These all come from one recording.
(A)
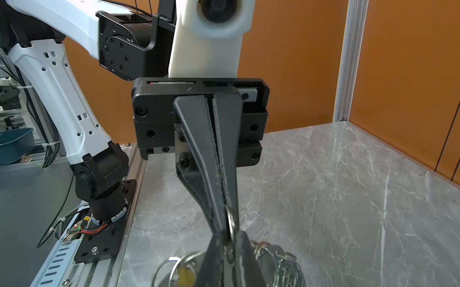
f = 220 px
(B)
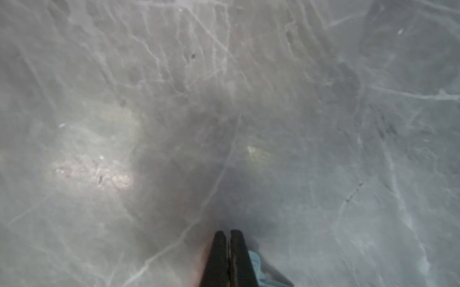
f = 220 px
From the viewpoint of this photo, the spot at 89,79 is 8 cm away.
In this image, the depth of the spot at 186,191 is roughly 10 cm.
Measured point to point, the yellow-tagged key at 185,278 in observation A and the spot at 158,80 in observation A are 16 cm apart.
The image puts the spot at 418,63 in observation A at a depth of 55 cm.
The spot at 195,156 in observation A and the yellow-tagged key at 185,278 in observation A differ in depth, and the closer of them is the spot at 195,156 in observation A.
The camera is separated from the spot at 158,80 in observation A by 15 cm.
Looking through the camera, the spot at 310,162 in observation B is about 11 cm away.
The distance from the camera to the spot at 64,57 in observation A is 35 cm.
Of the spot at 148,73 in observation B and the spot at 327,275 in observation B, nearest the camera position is the spot at 148,73 in observation B.
